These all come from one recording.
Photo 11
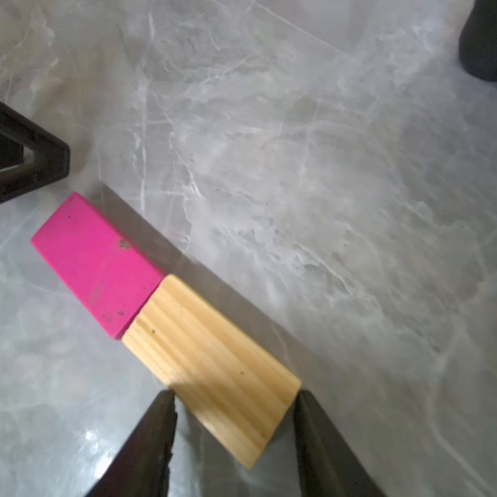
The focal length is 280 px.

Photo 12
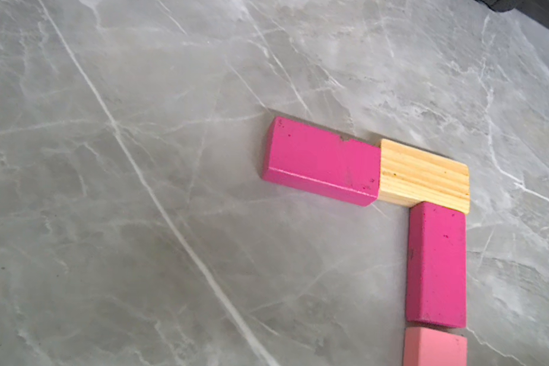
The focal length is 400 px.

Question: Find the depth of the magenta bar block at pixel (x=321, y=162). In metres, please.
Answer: Approx. 0.202 m

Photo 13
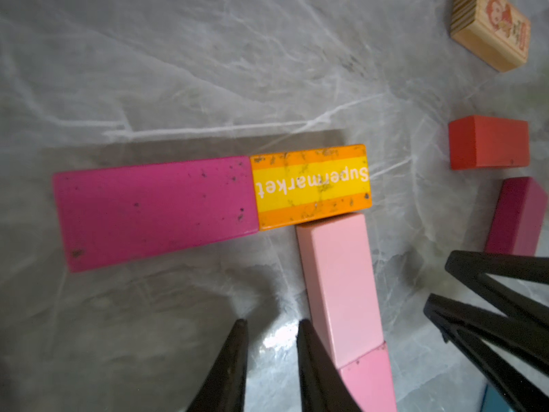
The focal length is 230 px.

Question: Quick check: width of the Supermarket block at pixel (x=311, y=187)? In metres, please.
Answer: Approx. 0.027 m

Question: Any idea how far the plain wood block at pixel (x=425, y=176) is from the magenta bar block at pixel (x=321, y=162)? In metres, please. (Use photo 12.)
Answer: Approx. 0.063 m

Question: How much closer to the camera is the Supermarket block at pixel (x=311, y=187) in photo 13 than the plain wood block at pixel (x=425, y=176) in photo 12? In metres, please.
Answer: 0.127 m

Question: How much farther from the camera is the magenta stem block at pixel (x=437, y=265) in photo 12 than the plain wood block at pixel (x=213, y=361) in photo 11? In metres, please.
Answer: 0.120 m

